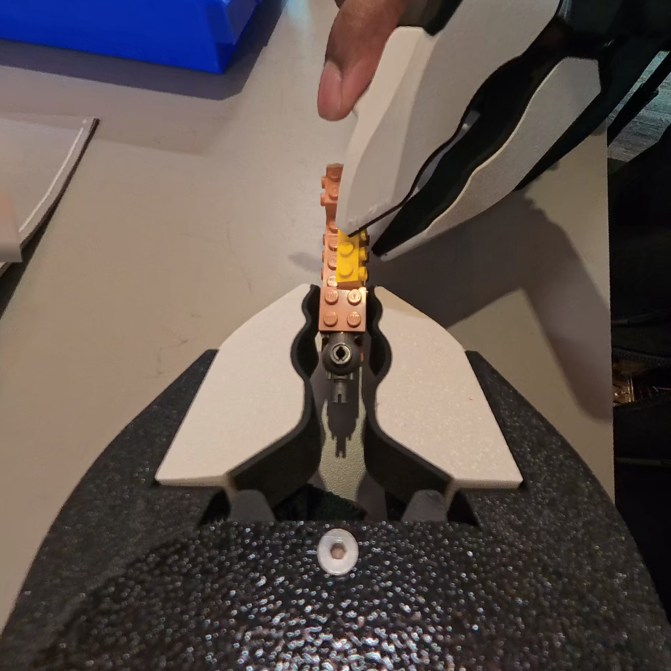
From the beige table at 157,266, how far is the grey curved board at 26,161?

5.0 inches

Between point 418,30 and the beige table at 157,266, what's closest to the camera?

Point 418,30

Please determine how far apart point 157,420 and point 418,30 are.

4.3 inches

